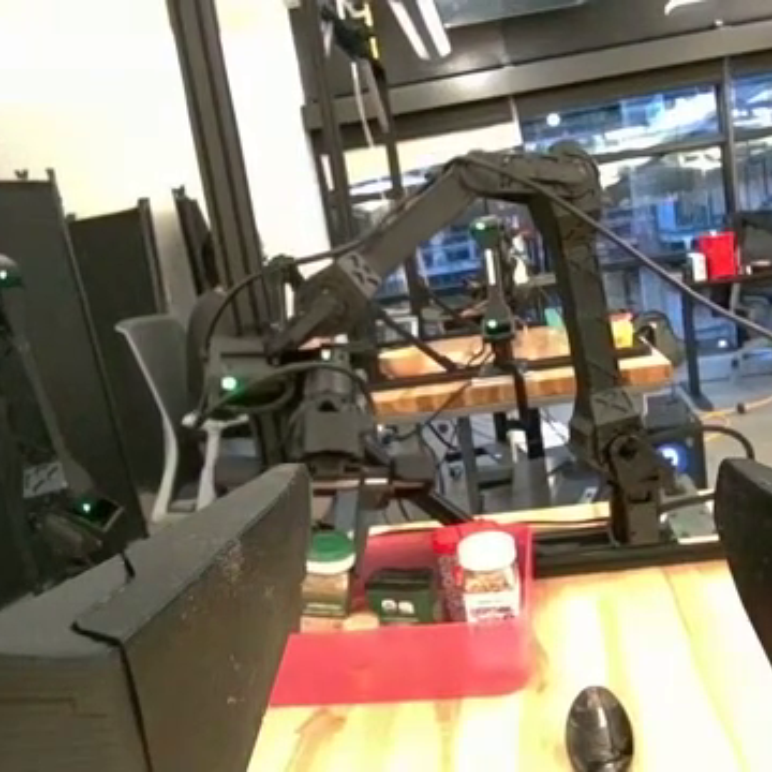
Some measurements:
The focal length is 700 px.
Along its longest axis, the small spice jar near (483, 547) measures 7 centimetres.
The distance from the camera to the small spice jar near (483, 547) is 56 centimetres.
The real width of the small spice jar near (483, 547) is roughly 4 centimetres.
